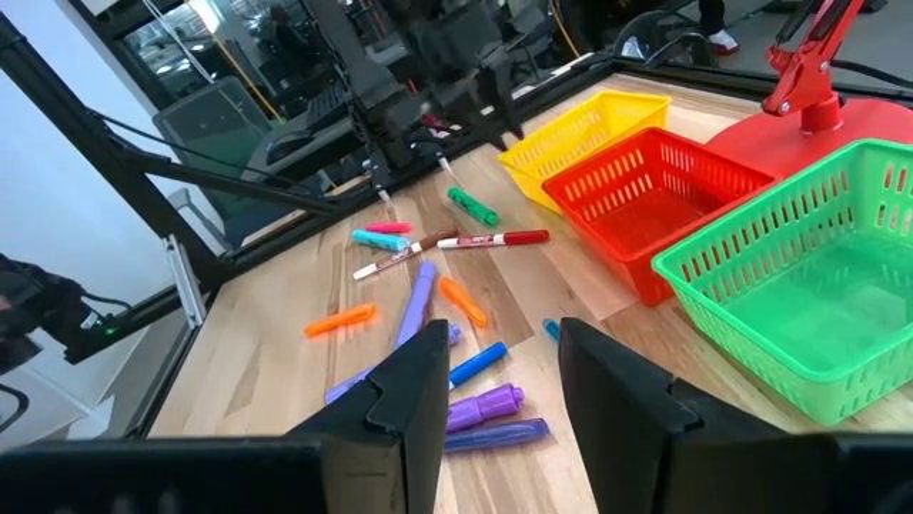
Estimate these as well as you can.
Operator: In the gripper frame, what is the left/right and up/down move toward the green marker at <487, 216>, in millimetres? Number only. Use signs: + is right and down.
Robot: (13, 85)
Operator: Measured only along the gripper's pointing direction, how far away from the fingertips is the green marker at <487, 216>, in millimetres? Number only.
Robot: 407
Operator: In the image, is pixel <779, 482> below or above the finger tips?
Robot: below
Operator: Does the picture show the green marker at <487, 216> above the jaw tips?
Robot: yes
